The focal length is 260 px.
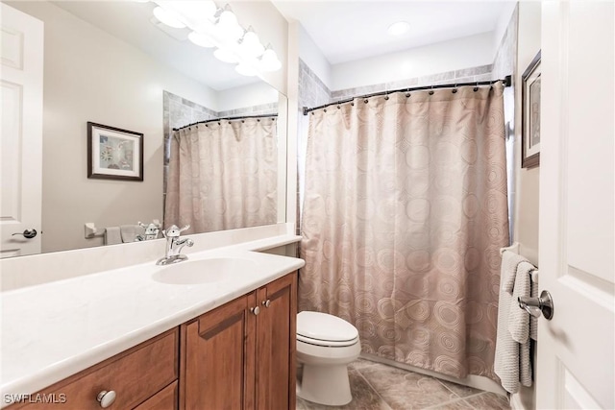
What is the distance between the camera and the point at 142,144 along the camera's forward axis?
1.14m

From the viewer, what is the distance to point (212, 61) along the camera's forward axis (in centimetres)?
149

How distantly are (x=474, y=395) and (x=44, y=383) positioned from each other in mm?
2064

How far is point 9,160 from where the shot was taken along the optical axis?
0.77 m

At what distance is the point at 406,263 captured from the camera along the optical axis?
5.82 ft

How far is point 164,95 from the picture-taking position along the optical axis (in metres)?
1.23

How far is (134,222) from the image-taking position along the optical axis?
110cm

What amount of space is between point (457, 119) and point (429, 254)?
2.94 ft

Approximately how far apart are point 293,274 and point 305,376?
812 mm

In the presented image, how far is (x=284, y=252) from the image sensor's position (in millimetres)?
2012

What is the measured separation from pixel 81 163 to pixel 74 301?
0.52 meters

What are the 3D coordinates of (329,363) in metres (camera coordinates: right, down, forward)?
(0.12, 0.85, 1.39)

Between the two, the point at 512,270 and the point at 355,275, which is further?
the point at 355,275

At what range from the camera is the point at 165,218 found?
1.23 meters

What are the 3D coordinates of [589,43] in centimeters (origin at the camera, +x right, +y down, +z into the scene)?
(52, -30, 48)

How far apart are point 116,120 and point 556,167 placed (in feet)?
4.67

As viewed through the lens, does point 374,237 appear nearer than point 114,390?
No

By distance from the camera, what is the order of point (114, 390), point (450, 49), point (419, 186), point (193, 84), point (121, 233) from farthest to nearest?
1. point (450, 49)
2. point (419, 186)
3. point (193, 84)
4. point (121, 233)
5. point (114, 390)

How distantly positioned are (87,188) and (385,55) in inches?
98.0

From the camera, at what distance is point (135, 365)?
1.87 feet

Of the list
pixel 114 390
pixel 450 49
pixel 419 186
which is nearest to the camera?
pixel 114 390

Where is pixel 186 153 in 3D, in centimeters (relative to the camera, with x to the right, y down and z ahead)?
(-63, -27, 135)

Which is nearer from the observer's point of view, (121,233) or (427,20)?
(121,233)
